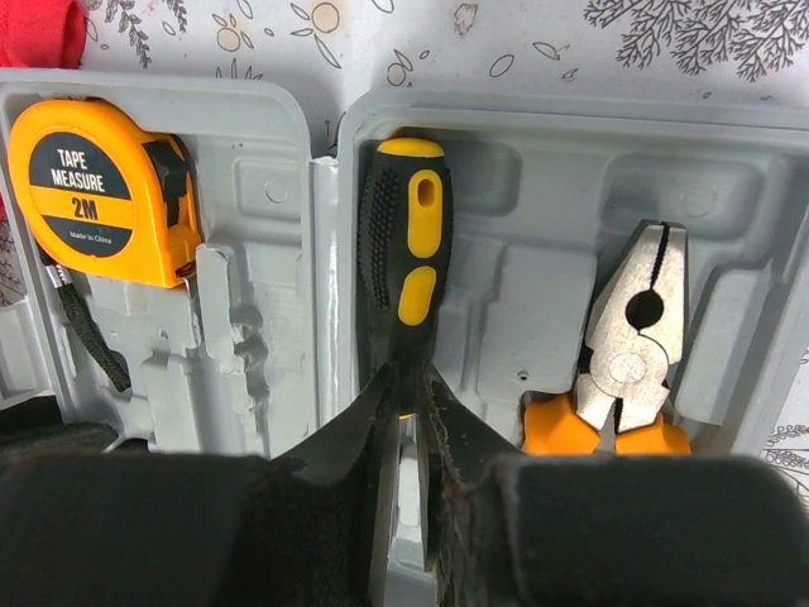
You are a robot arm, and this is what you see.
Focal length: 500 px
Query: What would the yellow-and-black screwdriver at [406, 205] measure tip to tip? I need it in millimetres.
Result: 67 millimetres
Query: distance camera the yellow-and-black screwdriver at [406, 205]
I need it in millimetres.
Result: 128 millimetres
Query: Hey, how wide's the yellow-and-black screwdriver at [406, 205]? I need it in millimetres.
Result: 25 millimetres
